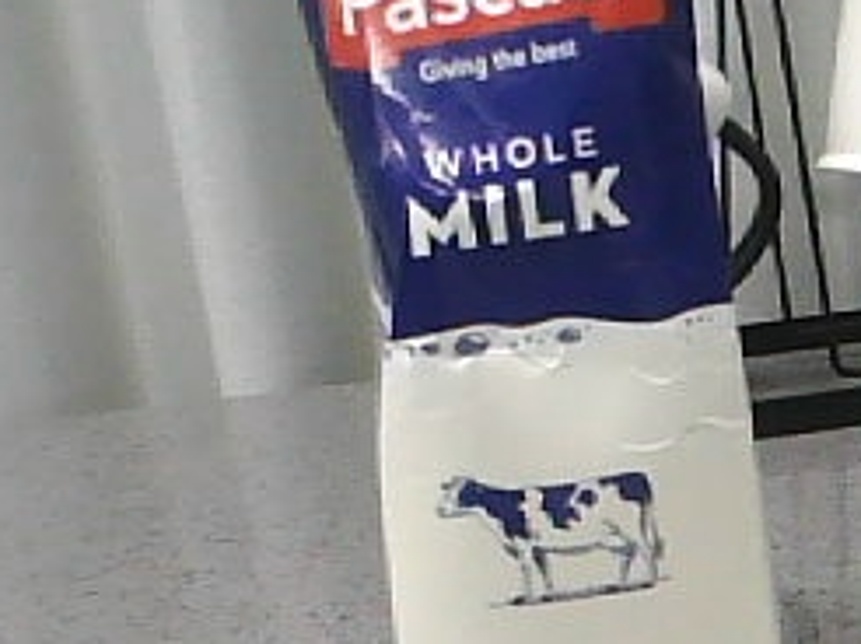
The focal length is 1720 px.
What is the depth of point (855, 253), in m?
0.752
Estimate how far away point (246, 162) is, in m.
0.738
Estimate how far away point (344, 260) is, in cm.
77.2
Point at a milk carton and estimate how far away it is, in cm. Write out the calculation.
Position in the image: (551, 355)
Edges: (387, 336), (734, 295)
Size in pixels = √((734 - 387)² + (336 - 295)²) = 349 px
True size ≈ 6.0 cm
Depth = focal length × true size / size in pixels = 1720 × 6.0 / 349 = 29.6 cm
